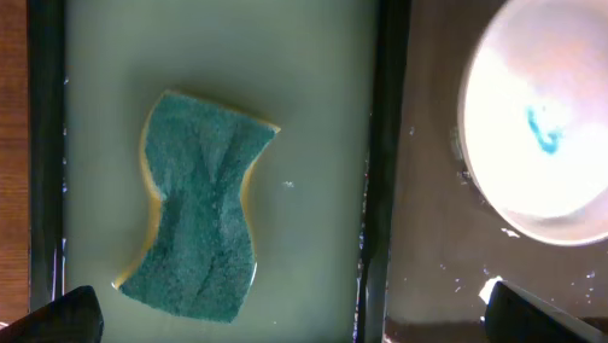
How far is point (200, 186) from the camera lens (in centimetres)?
21.7

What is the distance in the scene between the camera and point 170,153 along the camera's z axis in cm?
21.1

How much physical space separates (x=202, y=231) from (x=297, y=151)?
0.074 metres

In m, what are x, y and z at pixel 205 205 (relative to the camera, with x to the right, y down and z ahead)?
(-0.056, 0.019, 0.221)

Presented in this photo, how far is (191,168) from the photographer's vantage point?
214 millimetres

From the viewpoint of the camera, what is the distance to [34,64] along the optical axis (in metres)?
0.201

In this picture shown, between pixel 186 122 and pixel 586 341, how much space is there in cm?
19.1

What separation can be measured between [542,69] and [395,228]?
15.8 centimetres

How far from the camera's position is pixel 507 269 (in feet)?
0.963

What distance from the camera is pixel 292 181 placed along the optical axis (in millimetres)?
245

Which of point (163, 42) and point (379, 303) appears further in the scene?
point (379, 303)

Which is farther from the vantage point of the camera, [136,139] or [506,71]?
[506,71]

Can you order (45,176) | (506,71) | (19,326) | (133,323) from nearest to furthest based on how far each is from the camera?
(19,326), (45,176), (133,323), (506,71)

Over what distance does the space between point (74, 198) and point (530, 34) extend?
1.037 ft

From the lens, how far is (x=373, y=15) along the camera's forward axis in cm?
24.4

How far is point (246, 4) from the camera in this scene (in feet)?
0.747

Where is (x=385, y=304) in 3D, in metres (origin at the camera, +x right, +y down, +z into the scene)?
(0.056, 0.092, 0.270)

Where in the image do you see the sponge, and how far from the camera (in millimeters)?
[200,208], 219 millimeters
